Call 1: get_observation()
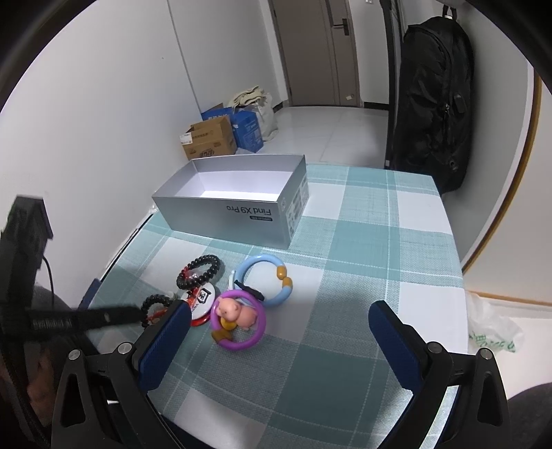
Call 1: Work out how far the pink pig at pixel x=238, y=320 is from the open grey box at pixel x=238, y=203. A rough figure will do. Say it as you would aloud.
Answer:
Ten centimetres.
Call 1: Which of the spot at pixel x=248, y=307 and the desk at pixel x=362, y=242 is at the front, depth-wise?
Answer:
The spot at pixel x=248, y=307.
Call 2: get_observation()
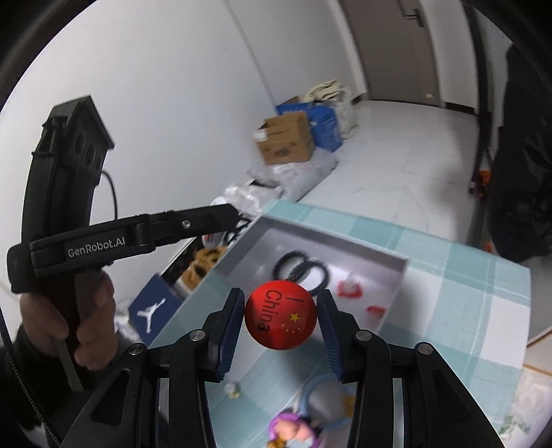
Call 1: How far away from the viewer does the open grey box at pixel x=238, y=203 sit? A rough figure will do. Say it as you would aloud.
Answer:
Nineteen centimetres.
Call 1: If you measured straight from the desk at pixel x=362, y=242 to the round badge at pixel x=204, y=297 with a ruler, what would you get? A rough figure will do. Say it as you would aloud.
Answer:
Sixteen centimetres.
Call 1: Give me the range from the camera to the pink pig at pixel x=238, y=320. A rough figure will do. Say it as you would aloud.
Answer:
Sixteen centimetres.
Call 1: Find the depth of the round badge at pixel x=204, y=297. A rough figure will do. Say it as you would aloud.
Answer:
Eighteen centimetres.
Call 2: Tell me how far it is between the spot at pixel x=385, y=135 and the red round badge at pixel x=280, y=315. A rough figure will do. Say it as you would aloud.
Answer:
One hundred fifty-four centimetres.
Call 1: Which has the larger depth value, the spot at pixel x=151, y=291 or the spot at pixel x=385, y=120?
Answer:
The spot at pixel x=385, y=120.
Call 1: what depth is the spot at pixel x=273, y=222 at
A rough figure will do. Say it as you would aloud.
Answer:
Twenty centimetres.
